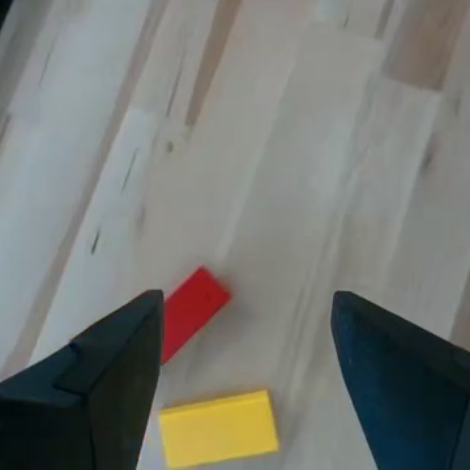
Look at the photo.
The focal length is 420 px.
Question: Using top-left origin pixel coordinates, which of the red block near (201, 295) or the yellow block near (218, 430) has the minimum vertical coordinate?
Answer: The red block.

Question: Scanning the photo from top to bottom, which of the yellow block near (218, 430) or the red block near (201, 295) would you reach first?
Answer: The red block.

